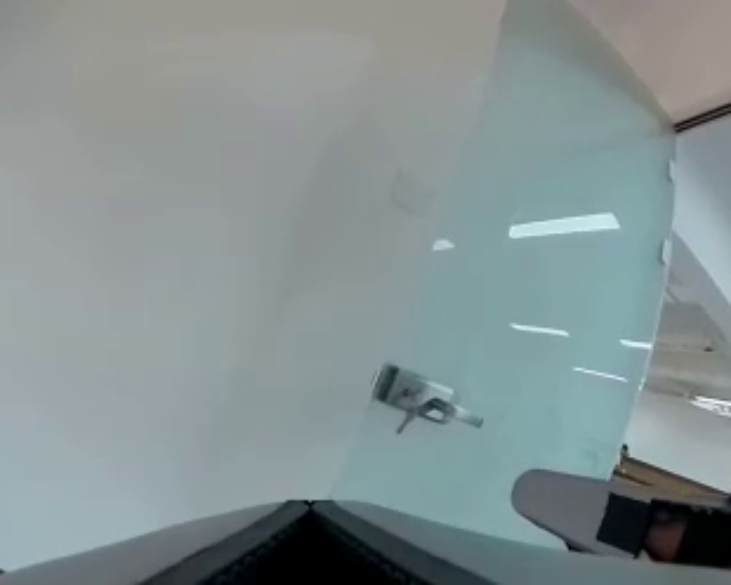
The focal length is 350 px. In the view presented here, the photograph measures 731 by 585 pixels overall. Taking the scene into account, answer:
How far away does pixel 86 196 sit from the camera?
635 millimetres

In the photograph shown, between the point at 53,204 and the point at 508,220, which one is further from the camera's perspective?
the point at 508,220

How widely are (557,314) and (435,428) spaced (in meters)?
0.45

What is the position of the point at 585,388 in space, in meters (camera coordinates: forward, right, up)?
(0.936, 0.629, -0.254)

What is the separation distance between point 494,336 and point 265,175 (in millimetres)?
649

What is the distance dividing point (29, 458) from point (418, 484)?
92.6cm

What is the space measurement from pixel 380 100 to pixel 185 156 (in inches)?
19.62

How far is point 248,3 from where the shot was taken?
78.2cm

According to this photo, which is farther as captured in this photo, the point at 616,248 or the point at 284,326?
the point at 616,248

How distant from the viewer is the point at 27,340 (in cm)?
57.0

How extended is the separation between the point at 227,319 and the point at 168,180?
0.34 m

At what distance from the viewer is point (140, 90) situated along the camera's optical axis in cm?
68.6

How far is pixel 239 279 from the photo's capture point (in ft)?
2.40

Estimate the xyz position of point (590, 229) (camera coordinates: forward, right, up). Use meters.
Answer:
(0.974, 0.646, 0.185)

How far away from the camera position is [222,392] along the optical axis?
2.306 feet

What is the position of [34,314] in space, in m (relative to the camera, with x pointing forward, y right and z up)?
(0.580, -0.719, -0.033)

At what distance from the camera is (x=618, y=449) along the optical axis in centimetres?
99.5

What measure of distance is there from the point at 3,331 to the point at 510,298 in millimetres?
1202

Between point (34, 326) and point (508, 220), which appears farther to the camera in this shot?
point (508, 220)

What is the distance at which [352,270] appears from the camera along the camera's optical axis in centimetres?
82.3

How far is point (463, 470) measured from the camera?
31.20 inches
